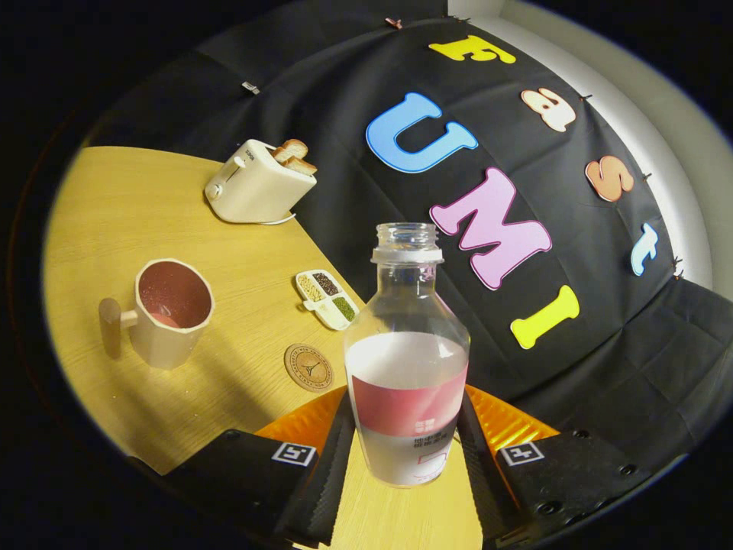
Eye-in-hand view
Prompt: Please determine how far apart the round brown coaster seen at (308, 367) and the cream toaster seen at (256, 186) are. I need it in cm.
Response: I'd say 37.9 centimeters.

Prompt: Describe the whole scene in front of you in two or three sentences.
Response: My gripper is holding a clear bottle with a pink and white label above a light wooden table. On the table are a mug, a toaster with bread in it, a small divided dish and a round coaster. A black cloth behind them carries colourful cut-out letters.

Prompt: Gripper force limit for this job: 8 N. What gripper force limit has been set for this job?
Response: 8 N

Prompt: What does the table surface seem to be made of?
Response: Light wood or wood laminate

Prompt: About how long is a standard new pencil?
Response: A standard new pencil is about 19 centimetres long.

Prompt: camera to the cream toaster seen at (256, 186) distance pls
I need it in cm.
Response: The depth is 42.1 centimeters.

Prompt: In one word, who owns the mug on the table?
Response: Unknown

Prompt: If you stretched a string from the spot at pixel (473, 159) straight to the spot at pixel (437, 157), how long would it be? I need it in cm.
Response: Just about 11.1 centimeters.

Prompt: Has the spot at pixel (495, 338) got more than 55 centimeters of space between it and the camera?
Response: yes

